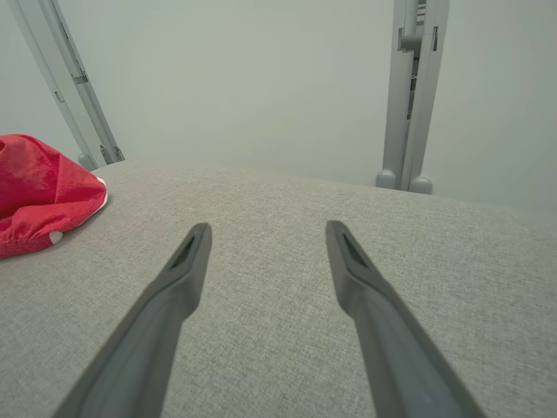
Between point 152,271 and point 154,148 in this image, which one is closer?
point 152,271

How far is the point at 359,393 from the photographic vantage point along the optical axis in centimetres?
15.2

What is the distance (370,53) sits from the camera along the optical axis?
1.759 ft

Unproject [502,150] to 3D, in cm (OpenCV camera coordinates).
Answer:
(38.6, -10.2, 51.2)

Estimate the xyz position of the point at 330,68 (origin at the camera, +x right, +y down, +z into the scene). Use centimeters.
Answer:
(10.5, -28.3, 58.2)

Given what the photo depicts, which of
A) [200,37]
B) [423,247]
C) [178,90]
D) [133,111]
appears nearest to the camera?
[423,247]

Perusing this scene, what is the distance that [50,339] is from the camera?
0.199 meters

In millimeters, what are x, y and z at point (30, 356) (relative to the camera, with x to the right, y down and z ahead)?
(-181, 108, 190)

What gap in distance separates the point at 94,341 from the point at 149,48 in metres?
0.822

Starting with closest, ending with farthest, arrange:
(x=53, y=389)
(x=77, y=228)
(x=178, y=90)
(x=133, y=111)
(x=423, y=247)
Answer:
1. (x=53, y=389)
2. (x=423, y=247)
3. (x=77, y=228)
4. (x=178, y=90)
5. (x=133, y=111)

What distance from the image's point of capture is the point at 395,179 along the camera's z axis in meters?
0.643

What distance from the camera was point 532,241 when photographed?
23.8cm

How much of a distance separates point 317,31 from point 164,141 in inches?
24.44

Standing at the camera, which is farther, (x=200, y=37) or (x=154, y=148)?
(x=154, y=148)

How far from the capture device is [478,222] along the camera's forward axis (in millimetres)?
269

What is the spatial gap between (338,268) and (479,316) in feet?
0.480

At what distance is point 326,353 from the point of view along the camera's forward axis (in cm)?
17.1

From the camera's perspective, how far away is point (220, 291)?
0.719 ft

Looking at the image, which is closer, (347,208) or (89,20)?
(347,208)

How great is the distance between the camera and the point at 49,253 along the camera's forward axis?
28.9cm

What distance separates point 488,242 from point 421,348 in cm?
22.4

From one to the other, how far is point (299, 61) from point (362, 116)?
175 mm

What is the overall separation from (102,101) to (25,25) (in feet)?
0.981
